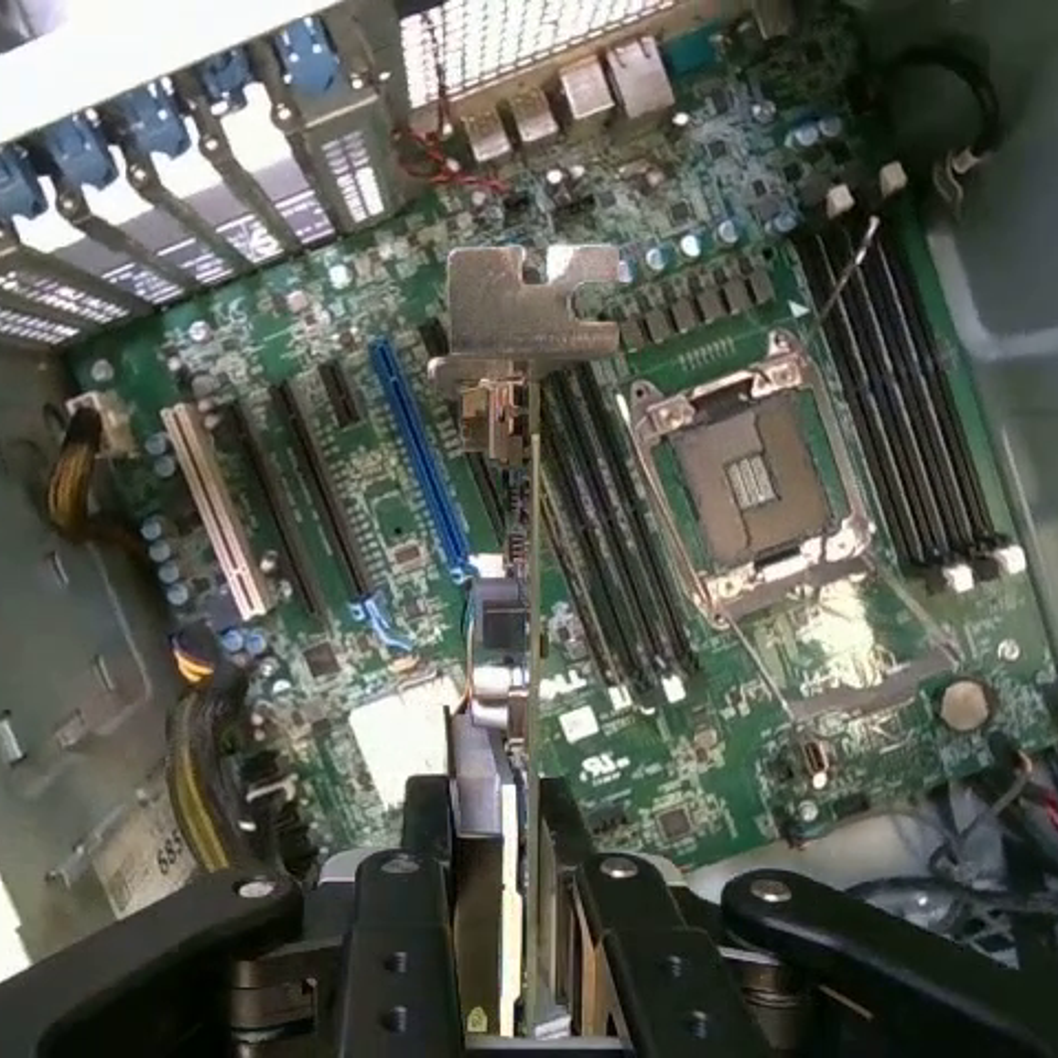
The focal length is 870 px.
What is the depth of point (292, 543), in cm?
33.6
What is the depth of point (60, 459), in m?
0.275
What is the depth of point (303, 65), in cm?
20.7
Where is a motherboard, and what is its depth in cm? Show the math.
Location: (794, 622)
Edge pixels: (220, 642), (962, 354)
Span in pixels = sqrt((962 - 220)**2 + (642 - 354)**2) = 796 px
True span ~ 30.5 cm
Depth = focal length * true span / span in pixels = 870 * 30.5 / 796 = 33.3 cm
